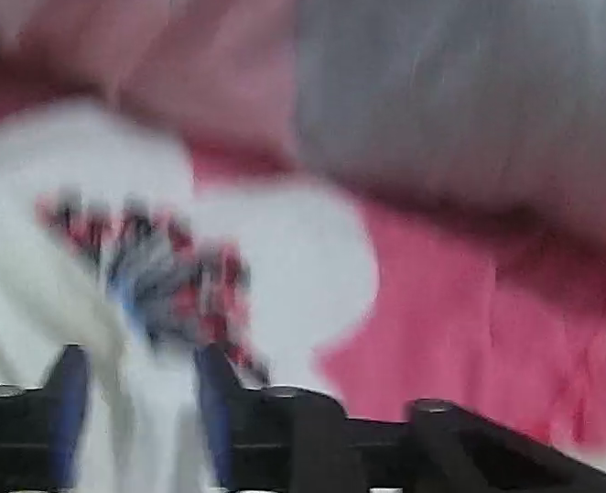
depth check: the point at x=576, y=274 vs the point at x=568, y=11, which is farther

the point at x=576, y=274

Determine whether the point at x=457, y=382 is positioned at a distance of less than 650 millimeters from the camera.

yes

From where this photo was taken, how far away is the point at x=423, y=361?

264 millimeters

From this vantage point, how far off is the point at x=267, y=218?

288 millimeters

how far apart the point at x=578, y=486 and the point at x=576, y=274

284 millimeters

